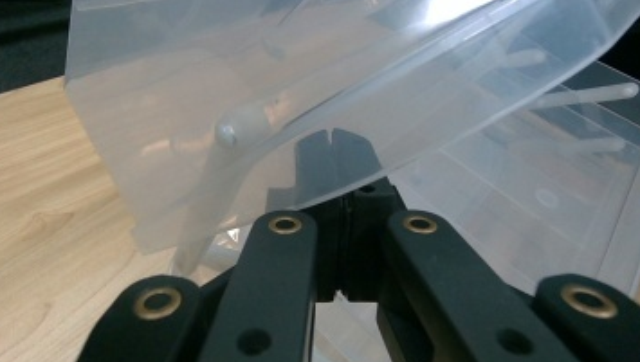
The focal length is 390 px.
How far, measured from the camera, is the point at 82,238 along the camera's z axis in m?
0.295

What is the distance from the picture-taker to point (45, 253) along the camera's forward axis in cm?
28.1

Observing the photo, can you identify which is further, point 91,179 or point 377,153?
point 91,179

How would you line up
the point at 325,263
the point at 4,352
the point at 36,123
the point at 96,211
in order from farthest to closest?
1. the point at 36,123
2. the point at 96,211
3. the point at 4,352
4. the point at 325,263

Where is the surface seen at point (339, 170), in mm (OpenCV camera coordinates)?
(5, -3, 93)

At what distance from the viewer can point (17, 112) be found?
36.0 cm

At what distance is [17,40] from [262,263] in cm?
188.8

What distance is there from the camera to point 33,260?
0.276 meters

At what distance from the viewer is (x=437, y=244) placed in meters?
0.074

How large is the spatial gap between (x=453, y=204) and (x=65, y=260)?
341 millimetres

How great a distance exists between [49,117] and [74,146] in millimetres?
49

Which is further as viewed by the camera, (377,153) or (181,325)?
(377,153)

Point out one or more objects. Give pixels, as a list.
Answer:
- lid (278, 62)

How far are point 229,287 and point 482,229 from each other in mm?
365

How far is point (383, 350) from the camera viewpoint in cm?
28.8

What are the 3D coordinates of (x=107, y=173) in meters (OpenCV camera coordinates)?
(-0.190, -0.006, 0.339)

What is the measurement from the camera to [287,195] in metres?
0.095

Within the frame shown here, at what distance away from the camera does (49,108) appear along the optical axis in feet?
1.223
